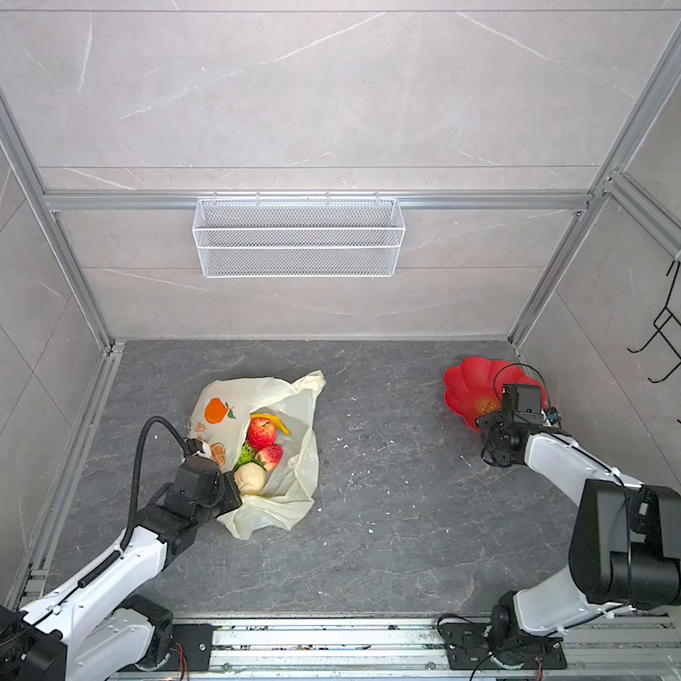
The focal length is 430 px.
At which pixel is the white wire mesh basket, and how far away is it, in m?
(269, 243), 0.954 m
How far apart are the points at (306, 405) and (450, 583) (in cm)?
43.8
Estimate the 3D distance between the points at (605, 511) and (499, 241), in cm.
74.6
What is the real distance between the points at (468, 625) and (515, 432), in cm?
36.3
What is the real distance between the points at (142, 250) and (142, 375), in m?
0.327
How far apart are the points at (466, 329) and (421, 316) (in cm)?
15.0
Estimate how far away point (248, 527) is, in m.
0.816
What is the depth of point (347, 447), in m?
1.012
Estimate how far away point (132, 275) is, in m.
1.095
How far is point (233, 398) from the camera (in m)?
0.881
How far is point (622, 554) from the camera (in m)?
0.462
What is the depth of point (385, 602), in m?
0.803
